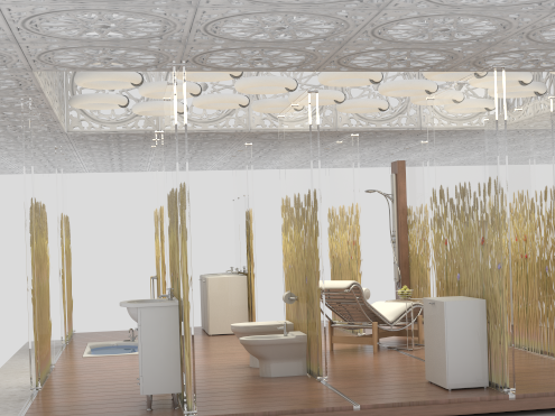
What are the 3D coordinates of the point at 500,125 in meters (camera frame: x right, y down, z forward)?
(1.78, -0.66, 7.85)

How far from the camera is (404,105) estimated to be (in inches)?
560

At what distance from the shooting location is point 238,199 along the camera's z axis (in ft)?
47.4

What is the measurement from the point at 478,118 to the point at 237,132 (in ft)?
20.5

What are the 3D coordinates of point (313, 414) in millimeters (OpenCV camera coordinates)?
(269, 1540, 7375)

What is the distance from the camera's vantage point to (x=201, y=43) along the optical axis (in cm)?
767

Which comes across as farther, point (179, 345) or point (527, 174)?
point (527, 174)

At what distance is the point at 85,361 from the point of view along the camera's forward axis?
11102 mm

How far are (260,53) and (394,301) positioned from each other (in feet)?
13.2

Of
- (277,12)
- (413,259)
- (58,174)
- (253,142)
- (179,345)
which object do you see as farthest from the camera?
(253,142)

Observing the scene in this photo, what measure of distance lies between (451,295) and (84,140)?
23.7 feet

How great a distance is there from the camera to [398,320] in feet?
36.8

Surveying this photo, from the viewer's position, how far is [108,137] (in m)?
14.1

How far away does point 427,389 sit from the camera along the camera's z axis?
26.5 ft

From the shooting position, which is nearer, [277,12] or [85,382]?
[277,12]

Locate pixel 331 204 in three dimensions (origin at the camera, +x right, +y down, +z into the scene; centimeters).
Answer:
(77, -5, 1414)

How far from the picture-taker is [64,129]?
520 inches

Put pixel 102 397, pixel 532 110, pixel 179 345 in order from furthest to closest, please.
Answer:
pixel 532 110 > pixel 102 397 > pixel 179 345

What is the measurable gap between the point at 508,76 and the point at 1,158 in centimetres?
925

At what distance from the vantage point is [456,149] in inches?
343

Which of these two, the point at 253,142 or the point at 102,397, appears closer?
the point at 102,397

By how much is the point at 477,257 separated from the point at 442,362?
93 centimetres

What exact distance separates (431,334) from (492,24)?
269cm
